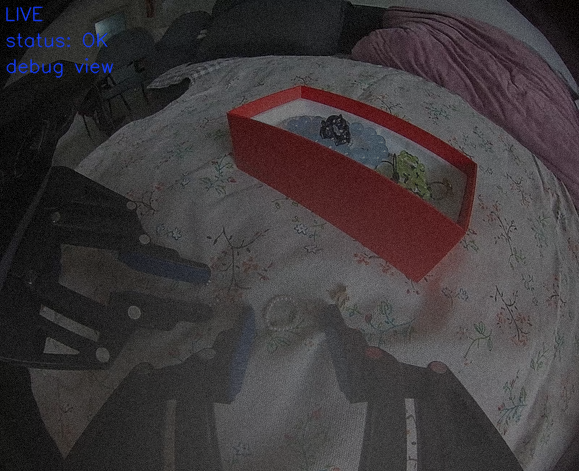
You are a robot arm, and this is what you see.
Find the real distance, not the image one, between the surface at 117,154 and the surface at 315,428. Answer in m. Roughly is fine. 0.41 m
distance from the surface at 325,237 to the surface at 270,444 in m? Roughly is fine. 0.13 m
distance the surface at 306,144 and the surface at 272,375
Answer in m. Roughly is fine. 0.13 m
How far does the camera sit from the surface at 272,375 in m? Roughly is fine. 0.10 m
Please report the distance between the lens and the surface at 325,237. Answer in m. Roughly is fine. 0.14 m
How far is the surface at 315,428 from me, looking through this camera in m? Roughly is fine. 0.08 m
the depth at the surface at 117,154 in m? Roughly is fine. 0.25 m
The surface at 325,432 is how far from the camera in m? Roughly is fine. 0.08 m
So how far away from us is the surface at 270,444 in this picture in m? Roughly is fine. 0.08 m
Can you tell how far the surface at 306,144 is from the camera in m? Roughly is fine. 0.12 m
